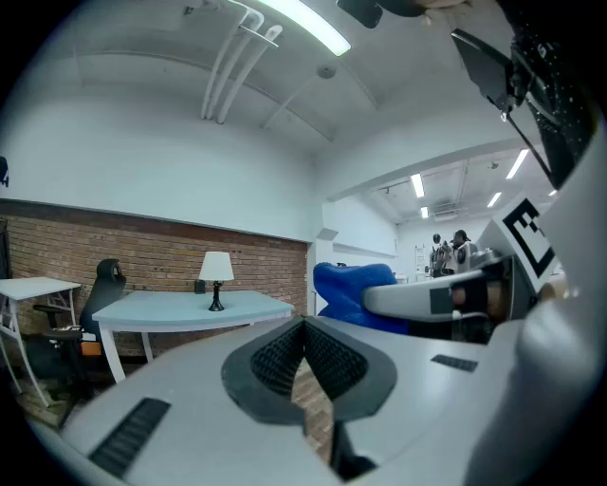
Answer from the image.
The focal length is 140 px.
Camera distance of the lamp seen at (217, 276)?
(a) 0.38 meters
(b) 0.75 meters
(c) 1.05 meters
(d) 0.53 meters
-> (b)
Work out how far the point at (300, 263) is from the camera's viewpoint.
(a) 4.48 meters
(b) 2.20 meters
(c) 9.14 meters
(d) 1.08 meters
-> (b)
Which one is deeper in the image, the point at (270, 116) or the point at (430, 181)?
(a) the point at (270, 116)
(b) the point at (430, 181)
-> (b)
Estimate the distance from the camera to the point at (259, 226).
(a) 1.67 meters
(b) 0.65 meters
(c) 1.04 meters
(d) 0.41 meters
-> (a)
Are the camera and the point at (258, 128) separated by more than 1 meter?
(a) Yes
(b) No
-> (a)
Give me the range from the camera to the point at (296, 309).
(a) 2.04 meters
(b) 0.94 meters
-> (a)
I want to know how far the point at (244, 269) is from the camera.
(a) 2.99 meters
(b) 1.61 meters
-> (b)
how far apart the point at (430, 181) and the lamp seen at (217, 276)
(a) 10.26 meters
(b) 4.89 meters
(c) 2.33 meters
(d) 21.52 meters
-> (b)
